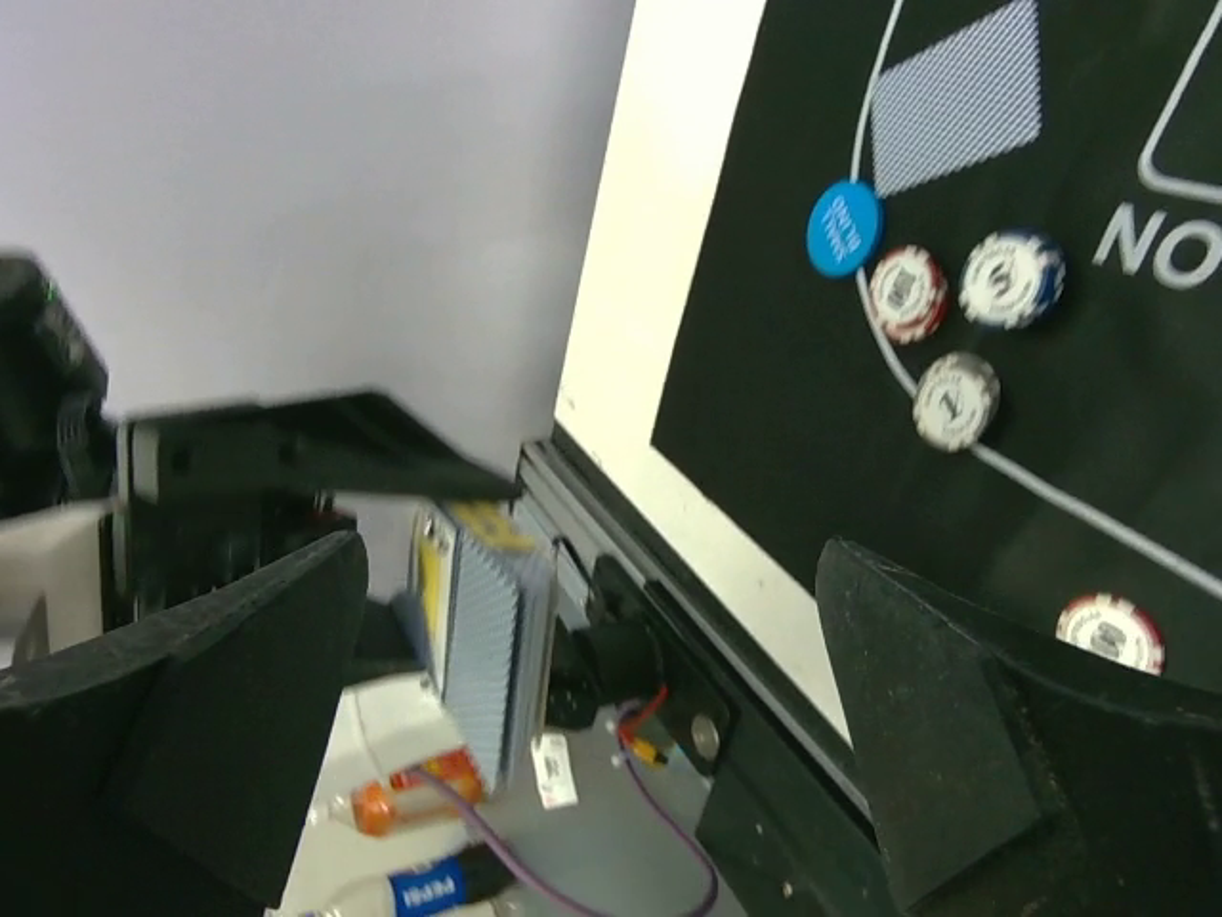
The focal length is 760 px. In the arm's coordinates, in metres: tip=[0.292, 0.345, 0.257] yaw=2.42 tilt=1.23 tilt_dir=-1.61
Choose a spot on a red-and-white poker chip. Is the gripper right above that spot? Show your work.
Red-and-white poker chip: at (1104, 625)
Where the gripper would land: (1195, 495)
Error right in the image ~ -0.029 m
Error up in the image ~ -0.056 m
Image right, in the arm's axes = (cos(yaw), sin(yaw)) = (cos(2.42), sin(2.42)) = (-0.751, 0.661)
Image up, in the arm's axes = (-sin(yaw), cos(yaw)) = (-0.661, -0.751)
Move = error right * image right + error up * image up = -0.029 * (-0.751, 0.661) + (-0.056) * (-0.661, -0.751) = (0.059, 0.023) m
New position = tip + move = (0.292, 0.345) + (0.059, 0.023) = (0.351, 0.368) m
Length of the move = sqrt(0.059**2 + 0.023**2) = 0.063 m
Lined up (within 0.02 m)? 0.063 >= 0.02, so no
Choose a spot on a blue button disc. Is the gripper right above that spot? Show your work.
Blue button disc: at (846, 218)
Where the gripper would land: (1195, 495)
Error right in the image ~ -0.164 m
Error up in the image ~ 0.137 m
Image right, in the arm's axes = (cos(yaw), sin(yaw)) = (cos(2.42), sin(2.42)) = (-0.751, 0.661)
Image up, in the arm's axes = (-sin(yaw), cos(yaw)) = (-0.661, -0.751)
Move = error right * image right + error up * image up = -0.164 * (-0.751, 0.661) + 0.137 * (-0.661, -0.751) = (0.033, -0.211) m
New position = tip + move = (0.292, 0.345) + (0.033, -0.211) = (0.325, 0.134) m
Length of the move = sqrt(0.033**2 + (-0.211)**2) = 0.214 m
Lined up (within 0.02 m)? 0.214 >= 0.02, so no
